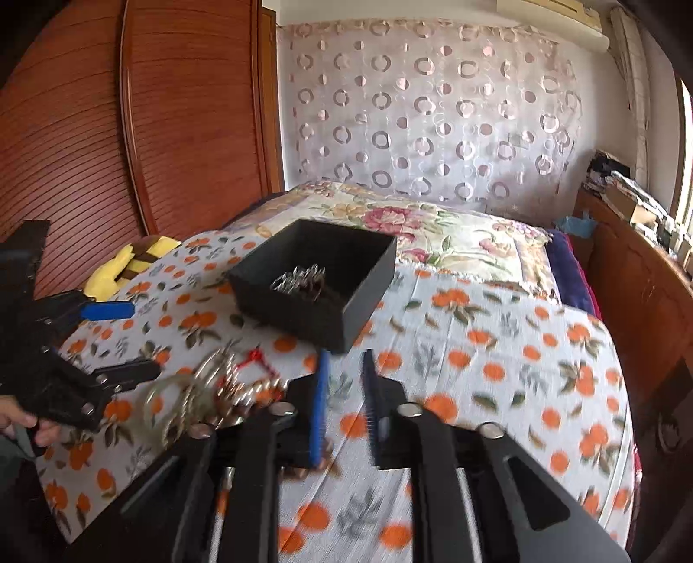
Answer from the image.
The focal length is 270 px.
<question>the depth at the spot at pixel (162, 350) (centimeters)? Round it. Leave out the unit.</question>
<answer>23</answer>
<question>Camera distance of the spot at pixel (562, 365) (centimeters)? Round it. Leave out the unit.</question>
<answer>19</answer>
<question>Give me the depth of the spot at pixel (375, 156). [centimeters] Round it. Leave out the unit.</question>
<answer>189</answer>
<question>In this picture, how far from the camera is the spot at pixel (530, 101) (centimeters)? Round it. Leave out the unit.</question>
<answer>114</answer>
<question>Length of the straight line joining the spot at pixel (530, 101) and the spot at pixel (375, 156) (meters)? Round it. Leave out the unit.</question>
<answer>1.31</answer>
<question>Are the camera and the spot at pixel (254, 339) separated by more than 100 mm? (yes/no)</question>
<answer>yes</answer>
